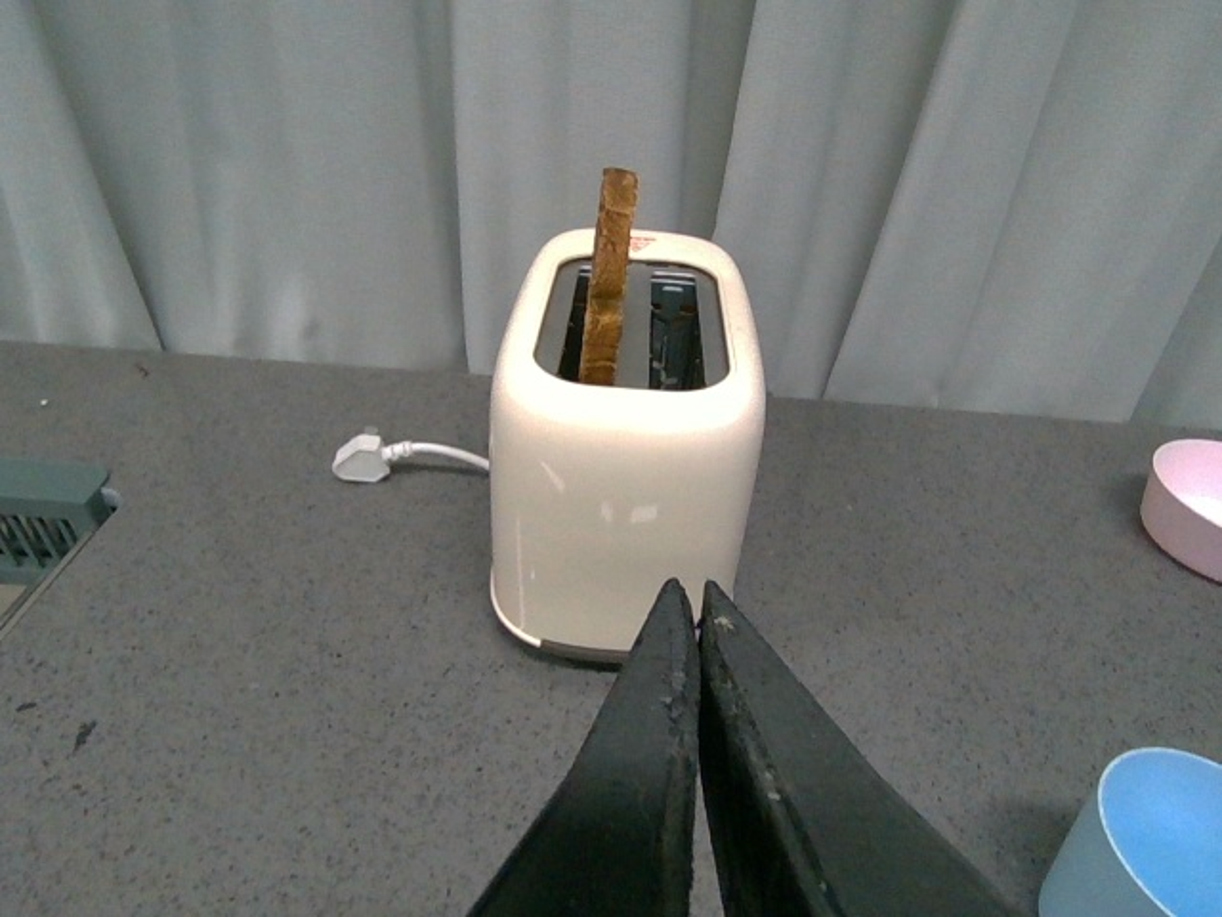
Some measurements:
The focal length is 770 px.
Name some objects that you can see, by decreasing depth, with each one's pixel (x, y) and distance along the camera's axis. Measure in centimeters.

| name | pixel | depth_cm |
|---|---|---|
| white power plug | [365, 457] | 51.0 |
| green dish rack | [46, 509] | 49.5 |
| white toaster | [602, 495] | 33.5 |
| light blue cup | [1148, 843] | 30.2 |

